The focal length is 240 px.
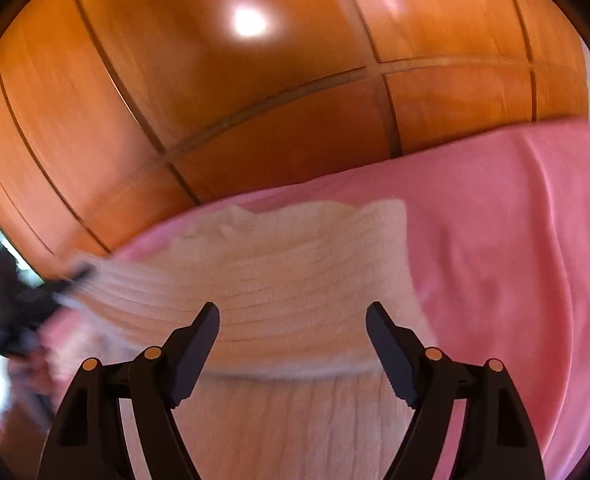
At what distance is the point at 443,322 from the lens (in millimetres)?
143

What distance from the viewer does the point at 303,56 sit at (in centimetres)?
24.6

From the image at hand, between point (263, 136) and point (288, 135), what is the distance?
0.036 meters

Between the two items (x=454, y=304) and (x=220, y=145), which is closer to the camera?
(x=454, y=304)

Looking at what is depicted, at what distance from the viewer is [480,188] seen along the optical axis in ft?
0.672

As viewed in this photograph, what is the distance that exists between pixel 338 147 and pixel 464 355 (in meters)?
0.321

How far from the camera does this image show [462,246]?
0.576ft

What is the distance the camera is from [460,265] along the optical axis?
0.165 metres

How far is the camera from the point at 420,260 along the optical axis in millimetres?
187

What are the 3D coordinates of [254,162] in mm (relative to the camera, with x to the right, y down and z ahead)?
(-63, -123, 358)

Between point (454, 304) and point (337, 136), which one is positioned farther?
point (337, 136)

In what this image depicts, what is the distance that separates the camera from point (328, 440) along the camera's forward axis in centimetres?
11.6

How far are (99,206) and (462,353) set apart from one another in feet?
2.142

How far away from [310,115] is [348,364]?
311 mm

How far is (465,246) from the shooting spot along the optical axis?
0.173m

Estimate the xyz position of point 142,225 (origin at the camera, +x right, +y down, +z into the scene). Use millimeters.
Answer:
(-332, -34, 441)

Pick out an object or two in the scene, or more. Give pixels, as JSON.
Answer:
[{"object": "pink bedspread", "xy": [505, 258]}, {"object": "sweater", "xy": [291, 280]}]

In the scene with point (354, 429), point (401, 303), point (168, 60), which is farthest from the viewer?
point (168, 60)
